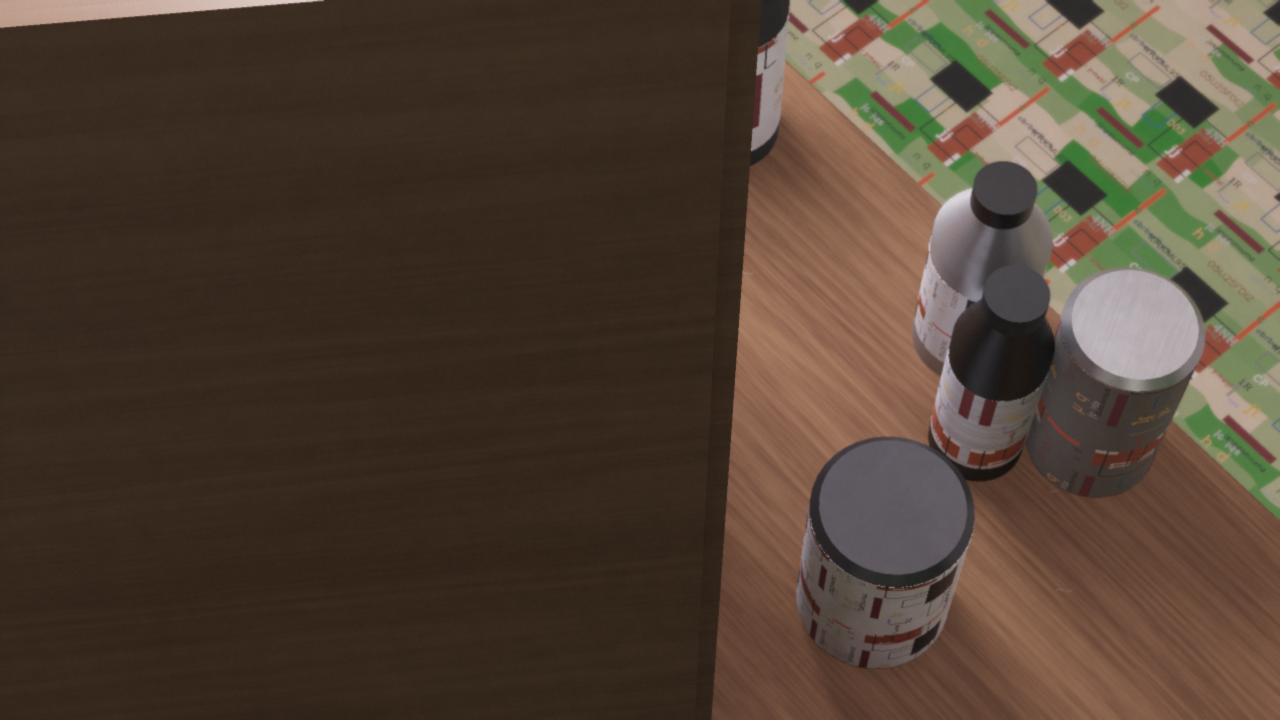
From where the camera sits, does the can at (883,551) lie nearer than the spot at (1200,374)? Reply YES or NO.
YES.
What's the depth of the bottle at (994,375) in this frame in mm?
1010 millimetres.
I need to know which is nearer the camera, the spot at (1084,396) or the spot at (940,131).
The spot at (1084,396).
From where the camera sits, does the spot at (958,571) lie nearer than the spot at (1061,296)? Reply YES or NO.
YES.
